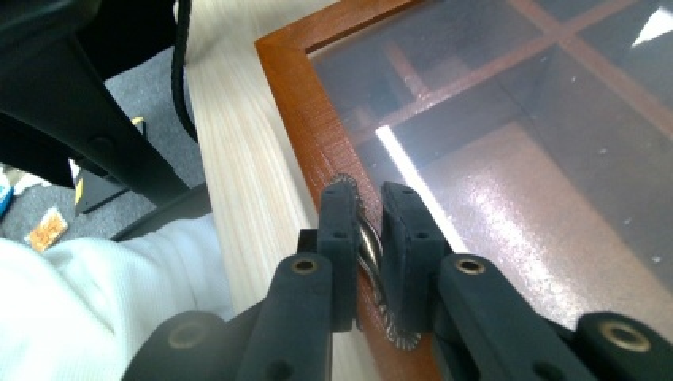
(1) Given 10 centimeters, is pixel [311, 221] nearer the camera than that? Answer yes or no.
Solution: no
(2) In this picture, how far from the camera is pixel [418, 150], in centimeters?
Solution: 19.6 centimeters or so.
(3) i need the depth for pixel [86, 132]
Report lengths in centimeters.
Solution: The depth is 37.6 centimeters.
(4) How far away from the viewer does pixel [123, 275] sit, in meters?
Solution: Looks like 0.262 meters.
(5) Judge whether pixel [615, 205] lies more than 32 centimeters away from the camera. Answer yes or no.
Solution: no
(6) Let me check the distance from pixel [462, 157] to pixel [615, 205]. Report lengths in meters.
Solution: Roughly 0.074 meters in a straight line.
